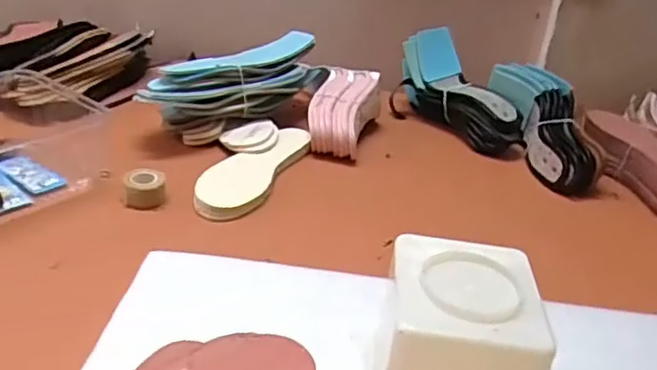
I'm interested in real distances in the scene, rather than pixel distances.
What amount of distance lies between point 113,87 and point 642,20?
0.963 m

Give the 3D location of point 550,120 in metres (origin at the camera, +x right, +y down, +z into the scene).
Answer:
(0.313, -0.091, 0.882)

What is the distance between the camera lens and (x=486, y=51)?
1133mm

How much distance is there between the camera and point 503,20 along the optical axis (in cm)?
109.9

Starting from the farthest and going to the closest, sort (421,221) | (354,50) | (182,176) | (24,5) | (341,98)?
(24,5) → (354,50) → (341,98) → (182,176) → (421,221)

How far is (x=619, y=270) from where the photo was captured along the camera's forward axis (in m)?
0.691

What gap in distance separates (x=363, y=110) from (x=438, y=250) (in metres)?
0.446

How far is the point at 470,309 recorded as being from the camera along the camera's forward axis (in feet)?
1.306

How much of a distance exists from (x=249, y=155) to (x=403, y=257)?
0.391m

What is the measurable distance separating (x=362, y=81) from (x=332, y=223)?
313mm

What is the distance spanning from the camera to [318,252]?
0.624 meters

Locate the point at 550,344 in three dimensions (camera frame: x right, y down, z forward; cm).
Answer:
(13.4, 9.6, 37.7)

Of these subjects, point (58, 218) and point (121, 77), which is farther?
point (121, 77)

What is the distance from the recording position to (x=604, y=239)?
0.732m

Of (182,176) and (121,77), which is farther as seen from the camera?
(121,77)

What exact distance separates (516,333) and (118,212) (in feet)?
1.474

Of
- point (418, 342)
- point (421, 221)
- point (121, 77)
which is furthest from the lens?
point (121, 77)

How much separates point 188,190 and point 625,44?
92.5cm

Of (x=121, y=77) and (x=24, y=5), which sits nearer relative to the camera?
(x=121, y=77)

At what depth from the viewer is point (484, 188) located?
0.726 m

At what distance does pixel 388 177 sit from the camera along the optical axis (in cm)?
71.5

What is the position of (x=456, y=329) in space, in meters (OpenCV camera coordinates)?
(0.079, 0.088, 0.384)

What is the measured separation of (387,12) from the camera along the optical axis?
3.375 ft
